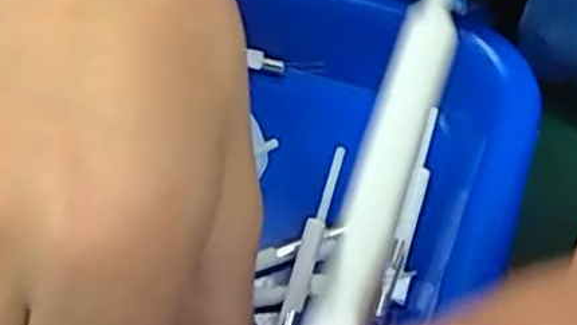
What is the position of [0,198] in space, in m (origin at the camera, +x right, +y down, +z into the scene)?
(-0.047, 0.006, 0.127)

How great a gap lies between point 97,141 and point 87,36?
0.023m

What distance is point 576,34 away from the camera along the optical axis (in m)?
0.231

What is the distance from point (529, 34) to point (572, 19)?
0.050ft

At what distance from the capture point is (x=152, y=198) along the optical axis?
129 mm

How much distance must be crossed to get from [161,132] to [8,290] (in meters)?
0.036

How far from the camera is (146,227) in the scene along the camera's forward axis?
0.126 meters

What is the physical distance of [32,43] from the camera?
0.142m

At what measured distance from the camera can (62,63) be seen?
0.139 m

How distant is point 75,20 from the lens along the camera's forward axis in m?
0.144

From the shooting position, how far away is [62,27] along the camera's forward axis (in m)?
0.143

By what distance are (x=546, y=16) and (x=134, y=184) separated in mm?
148

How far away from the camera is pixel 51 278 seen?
4.87 inches

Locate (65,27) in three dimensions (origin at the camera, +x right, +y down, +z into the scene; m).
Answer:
(-0.041, -0.025, 0.144)

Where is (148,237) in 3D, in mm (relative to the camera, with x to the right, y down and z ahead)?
(-23, 12, 126)

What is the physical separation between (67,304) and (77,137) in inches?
1.08

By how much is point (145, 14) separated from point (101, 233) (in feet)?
0.153

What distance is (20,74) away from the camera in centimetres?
13.8
